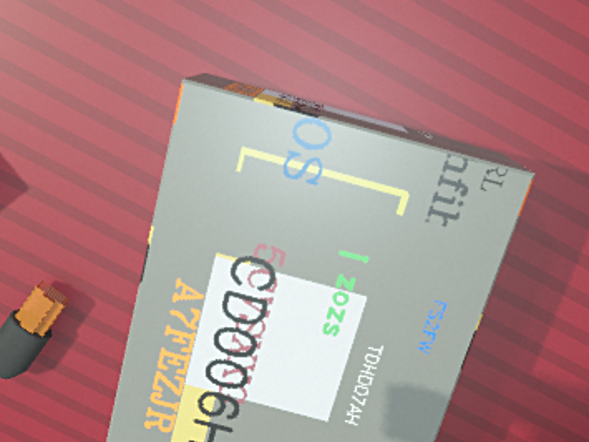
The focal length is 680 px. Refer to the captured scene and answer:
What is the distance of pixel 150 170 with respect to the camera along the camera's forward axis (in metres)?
0.233

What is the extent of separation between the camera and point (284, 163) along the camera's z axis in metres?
0.192

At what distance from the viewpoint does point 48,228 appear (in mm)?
240

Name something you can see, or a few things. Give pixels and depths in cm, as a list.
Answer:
- box (301, 324): 20.4 cm
- plug (25, 333): 23.6 cm

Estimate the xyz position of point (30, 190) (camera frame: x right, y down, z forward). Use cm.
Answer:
(-9.2, -1.1, 23.6)

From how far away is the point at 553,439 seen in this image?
0.825ft

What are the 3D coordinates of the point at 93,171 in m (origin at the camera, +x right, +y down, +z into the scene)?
(-0.069, -0.017, 0.234)

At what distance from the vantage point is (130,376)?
211mm

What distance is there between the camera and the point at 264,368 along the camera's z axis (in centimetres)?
20.8

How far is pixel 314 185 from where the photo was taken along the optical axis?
19.3cm

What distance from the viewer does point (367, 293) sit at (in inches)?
7.89
